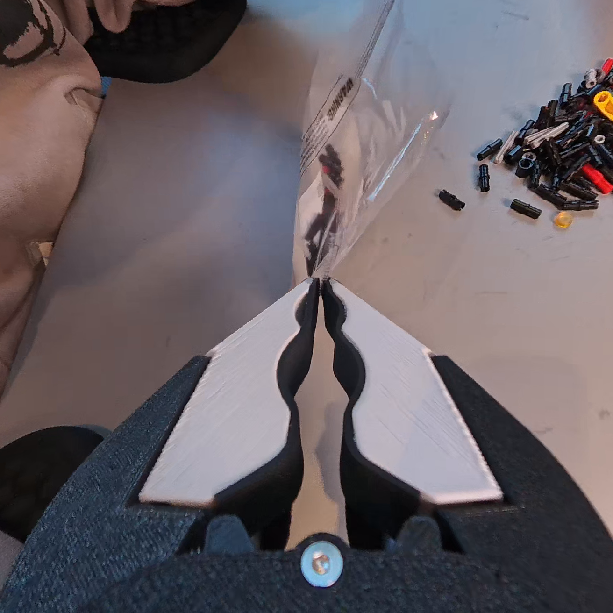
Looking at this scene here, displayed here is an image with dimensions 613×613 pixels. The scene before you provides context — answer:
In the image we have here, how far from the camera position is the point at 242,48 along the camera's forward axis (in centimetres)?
32.8

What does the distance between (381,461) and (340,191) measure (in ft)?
0.325

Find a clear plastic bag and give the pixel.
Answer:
(356,163)

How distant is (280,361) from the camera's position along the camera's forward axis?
0.306 ft

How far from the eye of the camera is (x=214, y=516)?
0.062m

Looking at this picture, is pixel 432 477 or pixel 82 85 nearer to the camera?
pixel 432 477

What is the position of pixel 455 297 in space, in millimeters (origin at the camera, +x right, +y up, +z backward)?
(80, 4, -195)

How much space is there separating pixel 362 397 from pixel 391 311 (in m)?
0.126

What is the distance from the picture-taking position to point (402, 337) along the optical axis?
10.1 cm

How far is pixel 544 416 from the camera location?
0.162m

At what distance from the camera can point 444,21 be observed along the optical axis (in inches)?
10.88

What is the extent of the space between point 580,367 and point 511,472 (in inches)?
5.33

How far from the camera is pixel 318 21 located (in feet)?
1.035

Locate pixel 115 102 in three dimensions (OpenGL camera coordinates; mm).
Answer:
(-164, 177, -346)

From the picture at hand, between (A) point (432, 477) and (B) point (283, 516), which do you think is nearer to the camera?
(A) point (432, 477)

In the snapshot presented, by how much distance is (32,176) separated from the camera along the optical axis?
0.270 meters

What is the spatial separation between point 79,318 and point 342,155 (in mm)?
210

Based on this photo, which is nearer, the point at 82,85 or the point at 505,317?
the point at 505,317
